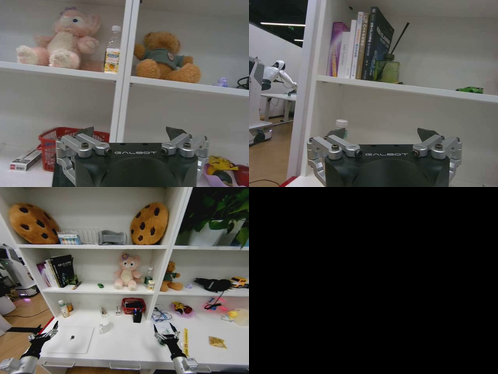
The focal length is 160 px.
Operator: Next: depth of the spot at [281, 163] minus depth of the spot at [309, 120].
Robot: 1.451m.
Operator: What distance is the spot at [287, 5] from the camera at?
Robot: 5.630m.
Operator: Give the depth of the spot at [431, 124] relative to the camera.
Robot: 0.660m.
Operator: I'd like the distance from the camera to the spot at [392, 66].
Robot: 0.567m.
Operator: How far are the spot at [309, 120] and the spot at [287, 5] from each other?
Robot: 6.764m.
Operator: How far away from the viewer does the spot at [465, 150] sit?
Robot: 0.632m.
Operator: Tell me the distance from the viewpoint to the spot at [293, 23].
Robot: 6.378m.
